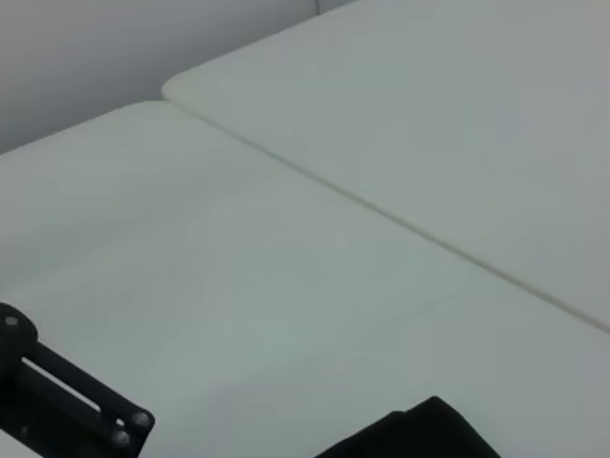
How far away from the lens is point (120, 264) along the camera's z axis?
0.624 metres

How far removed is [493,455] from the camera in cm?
44.7

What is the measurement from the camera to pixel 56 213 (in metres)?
0.689

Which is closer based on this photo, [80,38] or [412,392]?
[412,392]

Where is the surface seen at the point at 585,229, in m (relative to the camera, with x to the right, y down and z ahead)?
(0.146, 0.001, 0.583)

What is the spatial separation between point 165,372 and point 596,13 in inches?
18.47

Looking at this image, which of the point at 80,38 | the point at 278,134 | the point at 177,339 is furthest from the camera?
the point at 80,38

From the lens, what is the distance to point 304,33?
0.890m

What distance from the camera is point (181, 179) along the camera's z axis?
705mm

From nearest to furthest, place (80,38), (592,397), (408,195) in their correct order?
(592,397), (408,195), (80,38)

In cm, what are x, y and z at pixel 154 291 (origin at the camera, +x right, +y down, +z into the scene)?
(-8.2, 3.4, 59.4)

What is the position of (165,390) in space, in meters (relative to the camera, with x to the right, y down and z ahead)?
(-0.067, 0.077, 0.514)

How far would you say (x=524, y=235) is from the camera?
0.588m

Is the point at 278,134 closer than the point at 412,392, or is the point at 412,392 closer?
the point at 412,392

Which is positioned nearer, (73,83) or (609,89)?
(609,89)

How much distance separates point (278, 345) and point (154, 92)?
0.415 meters

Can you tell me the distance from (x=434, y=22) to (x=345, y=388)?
0.440 metres

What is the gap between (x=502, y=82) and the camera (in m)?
0.755

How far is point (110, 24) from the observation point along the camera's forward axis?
0.855 meters

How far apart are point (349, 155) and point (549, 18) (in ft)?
0.761

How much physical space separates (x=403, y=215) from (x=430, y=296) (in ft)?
0.274

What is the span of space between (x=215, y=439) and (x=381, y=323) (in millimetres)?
107

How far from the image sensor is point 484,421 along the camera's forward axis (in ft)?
1.530
